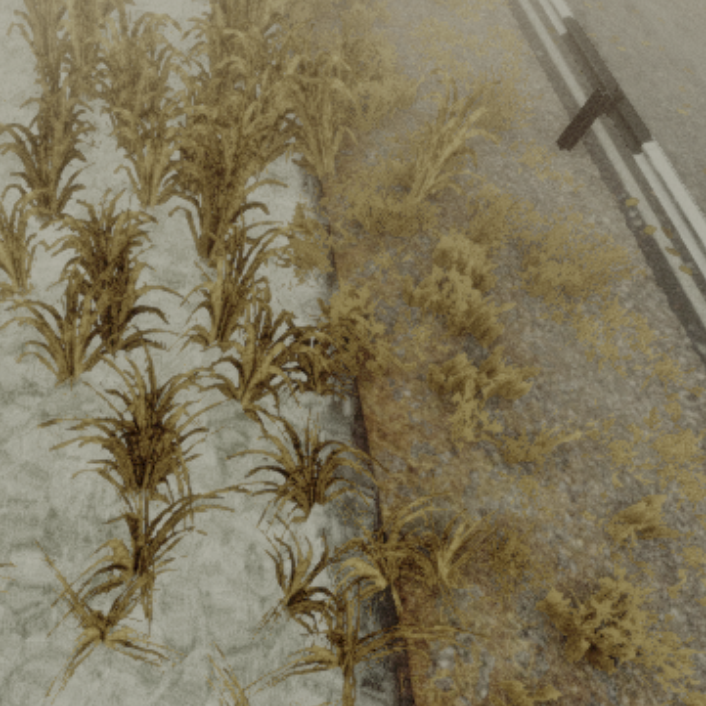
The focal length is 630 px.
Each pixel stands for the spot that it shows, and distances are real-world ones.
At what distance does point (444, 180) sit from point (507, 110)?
1.80m

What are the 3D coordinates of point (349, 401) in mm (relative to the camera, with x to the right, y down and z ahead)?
(-82, 392, 5668)

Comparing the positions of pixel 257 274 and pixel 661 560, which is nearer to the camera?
pixel 661 560

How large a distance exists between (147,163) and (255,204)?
44.5 inches

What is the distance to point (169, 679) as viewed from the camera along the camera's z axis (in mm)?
4397

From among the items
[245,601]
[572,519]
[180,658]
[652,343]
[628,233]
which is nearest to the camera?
[180,658]

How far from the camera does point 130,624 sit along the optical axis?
14.6ft

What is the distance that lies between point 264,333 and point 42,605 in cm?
243

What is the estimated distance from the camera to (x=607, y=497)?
5770 millimetres

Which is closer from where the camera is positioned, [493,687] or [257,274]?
[493,687]

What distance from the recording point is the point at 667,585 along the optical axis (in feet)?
18.2

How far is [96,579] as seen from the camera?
4.50 m

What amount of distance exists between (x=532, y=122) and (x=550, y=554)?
18.5 feet

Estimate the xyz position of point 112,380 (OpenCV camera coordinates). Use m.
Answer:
(-2.10, 0.23, 5.22)

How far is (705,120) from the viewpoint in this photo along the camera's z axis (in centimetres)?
935

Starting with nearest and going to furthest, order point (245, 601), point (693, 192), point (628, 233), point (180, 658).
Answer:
point (180, 658) → point (245, 601) → point (628, 233) → point (693, 192)

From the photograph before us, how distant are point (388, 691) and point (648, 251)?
546cm

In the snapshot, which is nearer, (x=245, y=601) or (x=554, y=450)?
(x=245, y=601)

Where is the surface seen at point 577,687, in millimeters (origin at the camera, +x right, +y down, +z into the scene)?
(1436, 2192, 4883)

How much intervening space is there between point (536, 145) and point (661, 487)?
439 centimetres

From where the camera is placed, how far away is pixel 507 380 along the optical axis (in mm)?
5721

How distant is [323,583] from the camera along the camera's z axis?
4.99 meters

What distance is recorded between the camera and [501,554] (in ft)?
15.3
